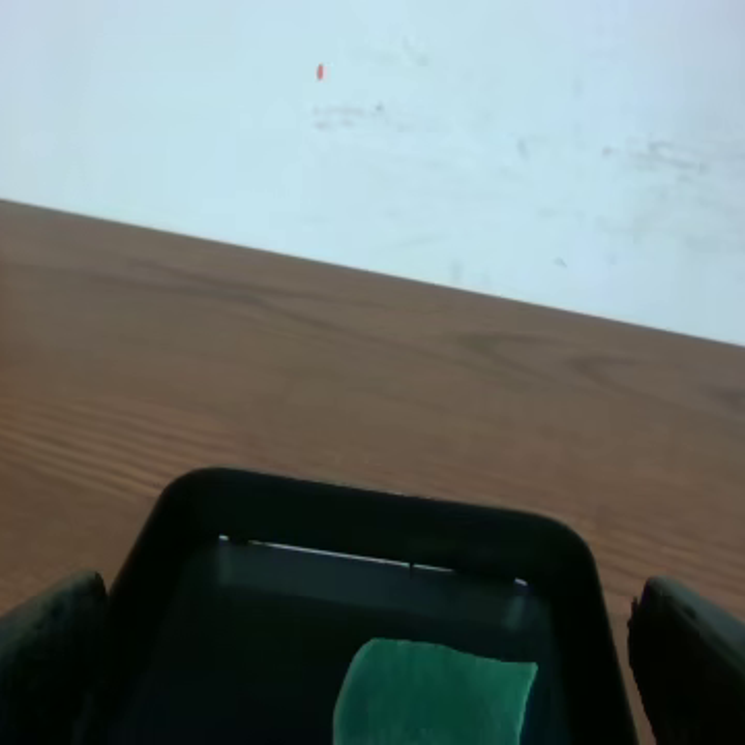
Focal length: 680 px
Is the tool tip left of the green sponge near [431, 694]?
Answer: Yes.
Robot self-check: advance 40 mm in gripper direction; still short of the green sponge near [431, 694]?
Answer: Yes.
